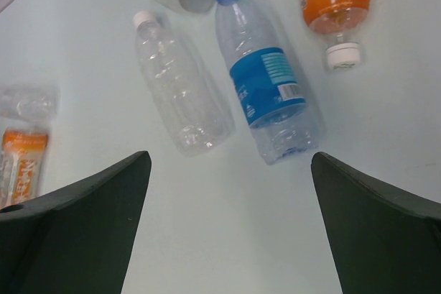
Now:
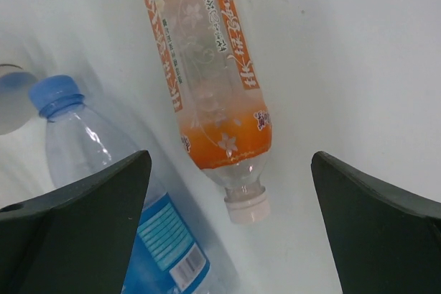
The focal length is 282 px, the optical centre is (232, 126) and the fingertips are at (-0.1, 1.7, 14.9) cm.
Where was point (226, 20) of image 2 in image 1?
out of view
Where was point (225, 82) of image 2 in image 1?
out of view
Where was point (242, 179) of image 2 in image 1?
[340, 30]
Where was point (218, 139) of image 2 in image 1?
out of view
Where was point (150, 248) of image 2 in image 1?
[267, 69]
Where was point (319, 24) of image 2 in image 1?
out of view
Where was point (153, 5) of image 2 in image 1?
out of view
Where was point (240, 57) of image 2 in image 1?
out of view
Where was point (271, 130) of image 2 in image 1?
out of view
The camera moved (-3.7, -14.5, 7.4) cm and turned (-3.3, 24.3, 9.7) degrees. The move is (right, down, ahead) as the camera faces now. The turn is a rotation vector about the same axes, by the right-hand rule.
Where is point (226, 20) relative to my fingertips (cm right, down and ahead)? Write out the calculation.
Same point in image 1: out of view, so can't triangulate
Depth ≈ 17.9 cm
Right of the camera = (x - centre x) * depth / focal length = (226 - 232) * 17.9 / 282 = -0.4 cm
Down from the camera = (y - centre y) * depth / focal length = (20 - 126) * 17.9 / 282 = -6.7 cm
Offset = (right, down, depth) - fingertips = (-0.4, -6.7, 17.9) - (-0.1, 1.7, 14.9) = (-0.3, -8.4, 3.0) cm
Would closing now pinch that exact spot? no
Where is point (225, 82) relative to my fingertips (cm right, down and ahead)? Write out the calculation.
Same point in image 1: out of view, so can't triangulate
Depth ≈ 17.3 cm
Right of the camera = (x - centre x) * depth / focal length = (225 - 232) * 17.3 / 282 = -0.4 cm
Down from the camera = (y - centre y) * depth / focal length = (82 - 126) * 17.3 / 282 = -2.7 cm
Offset = (right, down, depth) - fingertips = (-0.4, -2.7, 17.3) - (-0.1, 1.7, 14.9) = (-0.3, -4.4, 2.4) cm
Would closing now pinch that exact spot? no
